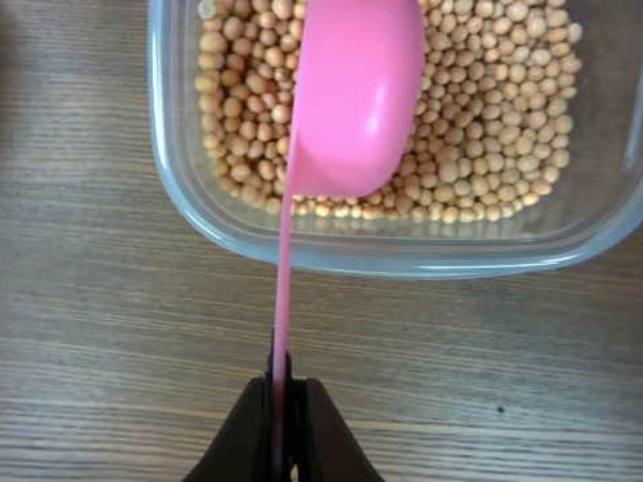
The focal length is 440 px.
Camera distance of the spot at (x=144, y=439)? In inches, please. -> About 9.0 inches from the camera.
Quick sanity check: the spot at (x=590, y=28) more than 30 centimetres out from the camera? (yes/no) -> No.
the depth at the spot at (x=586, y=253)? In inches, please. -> About 5.6 inches.
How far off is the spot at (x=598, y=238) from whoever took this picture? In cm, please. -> 14.2 centimetres from the camera.
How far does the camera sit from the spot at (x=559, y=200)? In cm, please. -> It's 16.4 centimetres away.
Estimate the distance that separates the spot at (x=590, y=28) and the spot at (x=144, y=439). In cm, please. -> Straight line: 27.3 centimetres.
